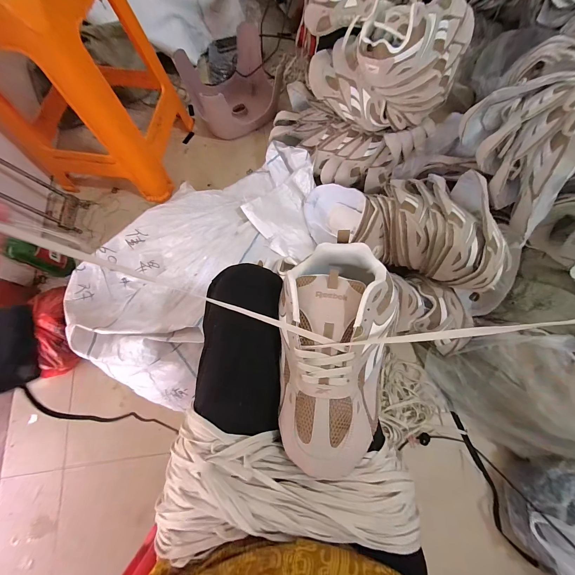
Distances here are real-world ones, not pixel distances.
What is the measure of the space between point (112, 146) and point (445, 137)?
0.877m

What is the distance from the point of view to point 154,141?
74.2cm

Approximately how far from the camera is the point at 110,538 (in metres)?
0.594

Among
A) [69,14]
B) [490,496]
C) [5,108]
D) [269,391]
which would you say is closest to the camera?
[269,391]

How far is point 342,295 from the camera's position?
31.1 cm

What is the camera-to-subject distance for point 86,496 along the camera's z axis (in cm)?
60.1

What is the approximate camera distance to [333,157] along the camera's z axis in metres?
0.754

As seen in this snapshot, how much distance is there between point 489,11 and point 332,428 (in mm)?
1620

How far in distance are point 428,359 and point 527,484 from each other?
0.305 m

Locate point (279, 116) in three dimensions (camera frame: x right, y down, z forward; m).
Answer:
(-0.024, -0.518, 0.789)

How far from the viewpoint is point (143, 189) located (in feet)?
2.582

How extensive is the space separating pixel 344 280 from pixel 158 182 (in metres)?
0.742

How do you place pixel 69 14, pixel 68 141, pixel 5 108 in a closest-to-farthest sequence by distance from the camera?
pixel 69 14
pixel 5 108
pixel 68 141

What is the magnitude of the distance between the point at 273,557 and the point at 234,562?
0.166ft

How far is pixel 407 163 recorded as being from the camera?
28.38 inches

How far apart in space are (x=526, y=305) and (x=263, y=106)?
106.5 centimetres

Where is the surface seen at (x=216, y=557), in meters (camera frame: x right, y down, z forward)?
(-0.075, 0.283, 0.273)

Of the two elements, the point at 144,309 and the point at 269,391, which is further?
the point at 144,309

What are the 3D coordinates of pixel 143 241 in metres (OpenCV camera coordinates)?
(-0.379, -0.120, 0.683)

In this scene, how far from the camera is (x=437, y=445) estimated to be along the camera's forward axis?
2.090 feet

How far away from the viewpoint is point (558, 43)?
0.635 m

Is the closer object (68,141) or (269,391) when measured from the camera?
(269,391)

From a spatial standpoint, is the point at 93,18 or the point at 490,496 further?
the point at 93,18
